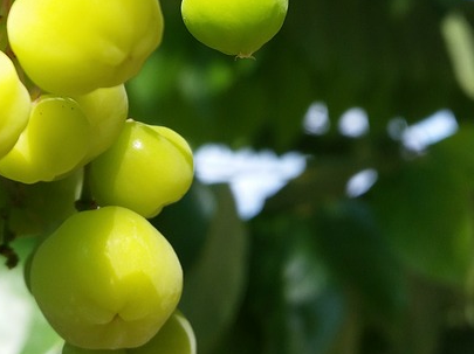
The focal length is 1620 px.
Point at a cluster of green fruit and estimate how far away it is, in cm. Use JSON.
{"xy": [38, 136], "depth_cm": 20.9}
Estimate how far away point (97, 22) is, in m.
0.19
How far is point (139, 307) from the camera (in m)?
0.22
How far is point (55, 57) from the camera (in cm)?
19.4
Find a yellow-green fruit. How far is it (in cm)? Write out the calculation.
Position in the image: (105, 279)
Endpoints: (32, 265), (180, 292)
Span in pixels = sqrt((180 - 32)^2 + (292 - 265)^2) = 150 px
Physical span ≈ 2.1 cm
Distance from the camera = focal length * physical span / span in pixels = 1620 * 2.1 / 150 = 22.7 cm
